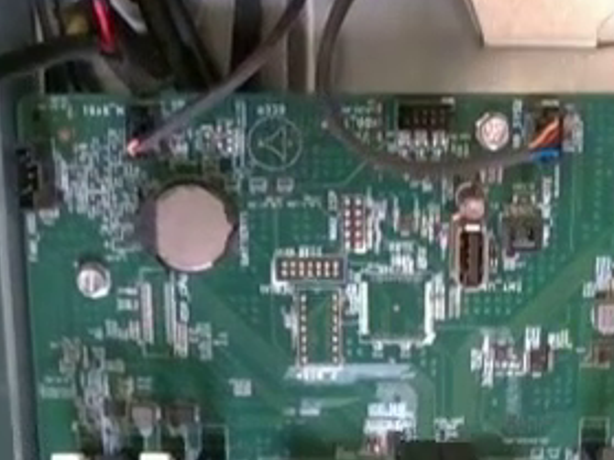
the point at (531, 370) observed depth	20.5 cm.
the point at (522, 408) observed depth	20.7 cm.
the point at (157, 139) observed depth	20.0 cm.
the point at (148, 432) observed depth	21.6 cm.
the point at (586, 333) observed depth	20.3 cm.
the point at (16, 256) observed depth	20.8 cm.
